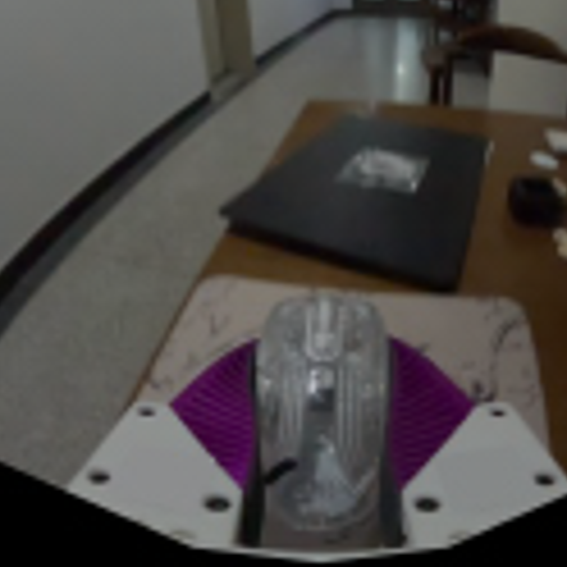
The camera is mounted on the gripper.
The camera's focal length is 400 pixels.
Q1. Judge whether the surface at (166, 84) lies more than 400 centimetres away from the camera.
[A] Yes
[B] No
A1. [B] No

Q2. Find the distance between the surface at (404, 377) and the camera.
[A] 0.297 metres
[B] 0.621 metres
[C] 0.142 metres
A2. [C] 0.142 metres

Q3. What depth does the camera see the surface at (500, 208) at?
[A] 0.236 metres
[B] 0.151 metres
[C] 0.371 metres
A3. [C] 0.371 metres

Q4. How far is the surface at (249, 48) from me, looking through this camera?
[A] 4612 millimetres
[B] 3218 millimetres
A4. [B] 3218 millimetres

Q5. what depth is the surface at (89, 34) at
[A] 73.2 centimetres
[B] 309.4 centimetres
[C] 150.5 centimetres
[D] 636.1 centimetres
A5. [C] 150.5 centimetres

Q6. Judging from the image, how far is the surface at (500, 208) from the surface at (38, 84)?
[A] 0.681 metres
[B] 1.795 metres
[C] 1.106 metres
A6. [B] 1.795 metres

